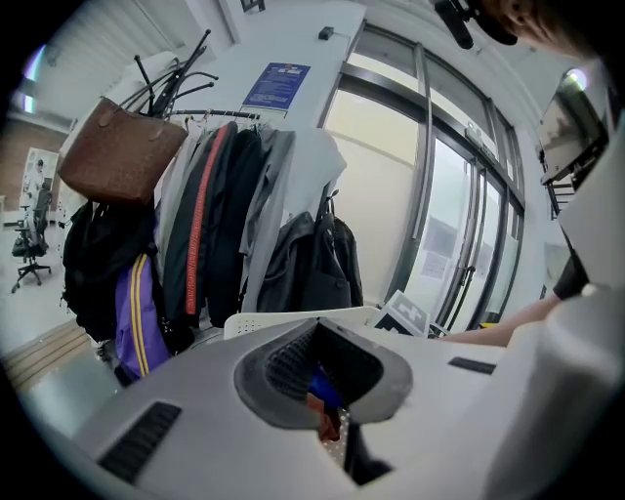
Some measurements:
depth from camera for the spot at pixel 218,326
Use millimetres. The depth is 426 mm.
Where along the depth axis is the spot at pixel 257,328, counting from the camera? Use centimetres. The spot at pixel 257,328 sits about 22.7 cm away.
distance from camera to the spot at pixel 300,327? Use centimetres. Looks like 9.3 cm.
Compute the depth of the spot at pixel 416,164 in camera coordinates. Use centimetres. Roughly 105.8 cm from the viewpoint.
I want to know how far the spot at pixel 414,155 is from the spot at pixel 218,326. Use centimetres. ~177.5 cm
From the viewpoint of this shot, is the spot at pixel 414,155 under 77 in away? Yes
